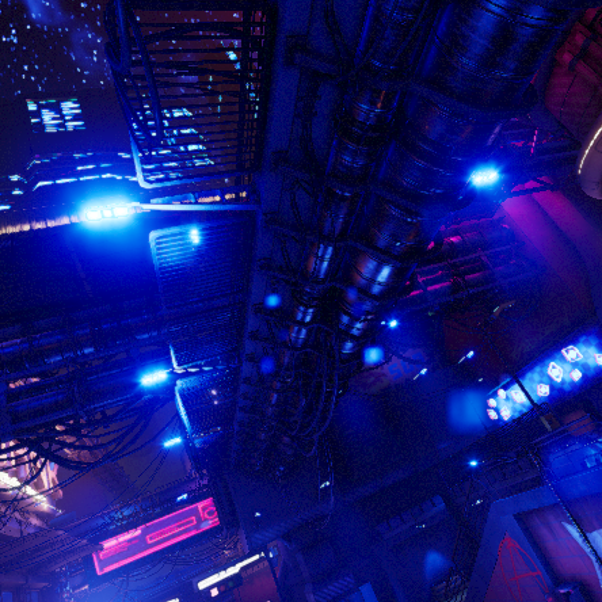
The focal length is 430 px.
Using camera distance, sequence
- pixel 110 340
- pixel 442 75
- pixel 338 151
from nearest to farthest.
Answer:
pixel 442 75
pixel 338 151
pixel 110 340

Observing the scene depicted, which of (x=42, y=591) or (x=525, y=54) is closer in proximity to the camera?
(x=525, y=54)

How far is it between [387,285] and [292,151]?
12.8ft

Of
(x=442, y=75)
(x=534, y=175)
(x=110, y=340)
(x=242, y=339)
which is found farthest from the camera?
(x=534, y=175)

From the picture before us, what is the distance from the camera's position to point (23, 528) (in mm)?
31956

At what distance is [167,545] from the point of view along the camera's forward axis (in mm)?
41874

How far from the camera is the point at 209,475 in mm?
27826

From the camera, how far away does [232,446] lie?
23.9 m

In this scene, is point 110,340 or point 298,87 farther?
point 110,340

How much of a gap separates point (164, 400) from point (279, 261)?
39.1ft

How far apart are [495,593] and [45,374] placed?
2044 centimetres

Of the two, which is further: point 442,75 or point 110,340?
point 110,340

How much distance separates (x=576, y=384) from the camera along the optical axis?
25.1m

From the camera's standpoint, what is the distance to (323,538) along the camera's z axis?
2700 centimetres

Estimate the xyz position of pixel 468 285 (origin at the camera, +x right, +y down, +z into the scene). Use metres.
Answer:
(9.70, -0.87, 24.76)

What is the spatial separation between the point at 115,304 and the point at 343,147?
1554 centimetres

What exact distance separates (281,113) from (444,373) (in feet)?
100

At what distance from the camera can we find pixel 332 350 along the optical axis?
13251 mm

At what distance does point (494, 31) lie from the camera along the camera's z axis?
5.84 m

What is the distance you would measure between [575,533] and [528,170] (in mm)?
16784

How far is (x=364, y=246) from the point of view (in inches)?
369

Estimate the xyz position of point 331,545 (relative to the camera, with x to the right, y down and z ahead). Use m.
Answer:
(2.07, 16.29, 27.94)

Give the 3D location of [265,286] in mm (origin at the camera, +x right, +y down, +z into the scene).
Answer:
(-926, -357, 11570)
